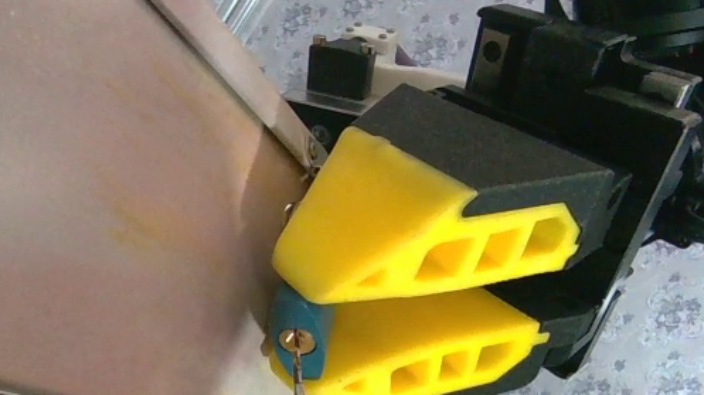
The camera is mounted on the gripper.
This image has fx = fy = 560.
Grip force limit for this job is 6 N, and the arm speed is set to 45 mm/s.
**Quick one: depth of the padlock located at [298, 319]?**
4.5 inches

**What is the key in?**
The key is in the keyhole of the teal padlock.

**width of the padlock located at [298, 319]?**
0.5 inches

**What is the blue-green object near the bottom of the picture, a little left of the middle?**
A padlock

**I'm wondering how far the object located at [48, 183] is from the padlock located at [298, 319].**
2.2 inches

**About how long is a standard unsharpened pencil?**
About 19 cm

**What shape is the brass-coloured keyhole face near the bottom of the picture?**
Round

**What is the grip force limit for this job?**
6 N

